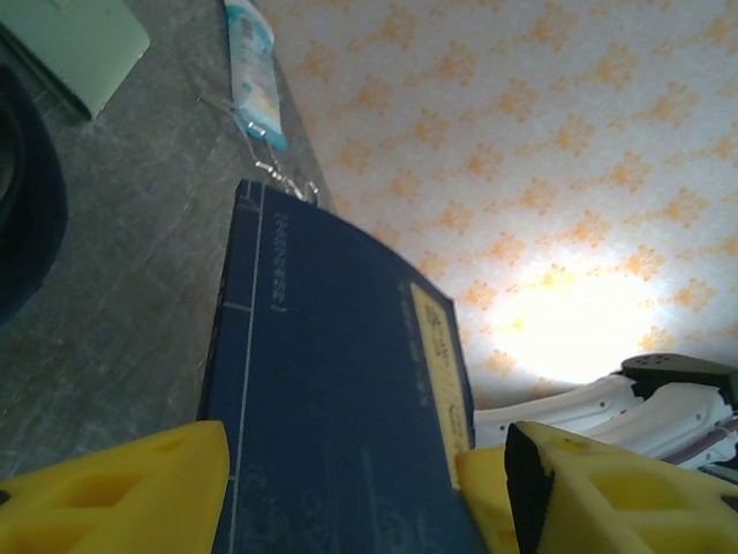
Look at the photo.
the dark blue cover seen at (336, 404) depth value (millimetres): 125
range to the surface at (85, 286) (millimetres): 286
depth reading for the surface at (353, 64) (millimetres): 650
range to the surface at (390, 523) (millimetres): 117
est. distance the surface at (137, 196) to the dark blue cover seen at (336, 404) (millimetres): 286
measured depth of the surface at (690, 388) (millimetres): 414
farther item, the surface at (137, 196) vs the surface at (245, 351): surface at (137, 196)
